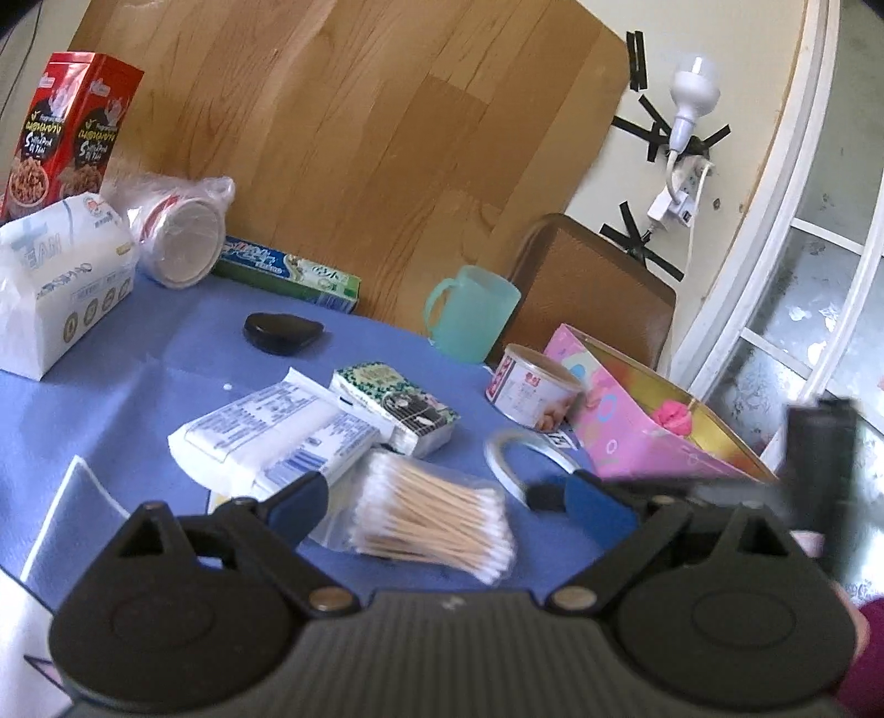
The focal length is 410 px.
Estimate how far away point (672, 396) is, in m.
0.603
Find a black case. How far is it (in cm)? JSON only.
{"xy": [284, 331], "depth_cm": 28.4}
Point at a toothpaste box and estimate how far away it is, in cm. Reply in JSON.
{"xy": [288, 271], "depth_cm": 39.4}
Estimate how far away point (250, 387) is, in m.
0.221
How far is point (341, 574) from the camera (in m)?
0.140
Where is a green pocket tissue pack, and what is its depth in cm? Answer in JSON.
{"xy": [398, 408], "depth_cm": 23.6}
